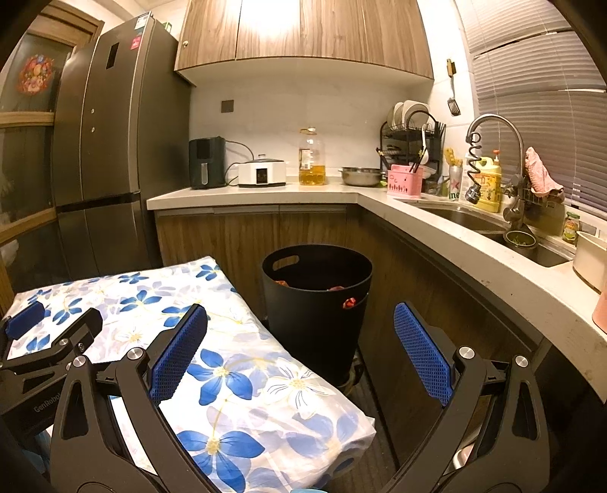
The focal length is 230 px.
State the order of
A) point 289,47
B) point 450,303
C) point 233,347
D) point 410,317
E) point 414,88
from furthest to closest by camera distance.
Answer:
point 414,88 → point 289,47 → point 450,303 → point 233,347 → point 410,317

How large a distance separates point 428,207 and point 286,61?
1056 mm

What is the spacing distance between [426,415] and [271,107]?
5.545ft

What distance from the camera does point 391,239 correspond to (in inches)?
27.33

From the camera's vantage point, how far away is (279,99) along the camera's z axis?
1309mm

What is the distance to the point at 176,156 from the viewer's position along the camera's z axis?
3.888ft

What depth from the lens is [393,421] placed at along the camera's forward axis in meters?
0.548

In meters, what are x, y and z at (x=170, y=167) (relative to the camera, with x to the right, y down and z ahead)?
(-0.743, -0.424, 1.125)

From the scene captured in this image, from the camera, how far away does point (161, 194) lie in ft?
3.453

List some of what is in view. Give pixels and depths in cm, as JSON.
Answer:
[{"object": "black round trash bin", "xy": [317, 303], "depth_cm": 36.3}, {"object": "L-shaped counter", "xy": [266, 195], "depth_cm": 95.0}, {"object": "sink", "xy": [474, 223], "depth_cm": 73.2}, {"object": "air fryer", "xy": [207, 163], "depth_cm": 116.8}, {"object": "oil bottle", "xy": [312, 157], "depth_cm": 124.7}]

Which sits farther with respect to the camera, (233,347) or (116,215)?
(116,215)

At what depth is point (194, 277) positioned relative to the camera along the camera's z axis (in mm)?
560

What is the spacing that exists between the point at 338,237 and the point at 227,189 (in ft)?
2.061

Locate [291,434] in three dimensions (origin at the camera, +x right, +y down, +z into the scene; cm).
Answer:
(-0.9, 21.4, 19.0)

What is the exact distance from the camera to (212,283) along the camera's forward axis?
0.538 m

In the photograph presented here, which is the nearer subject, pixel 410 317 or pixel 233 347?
pixel 410 317

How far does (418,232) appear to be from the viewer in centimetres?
47.5

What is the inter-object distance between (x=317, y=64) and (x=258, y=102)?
476mm
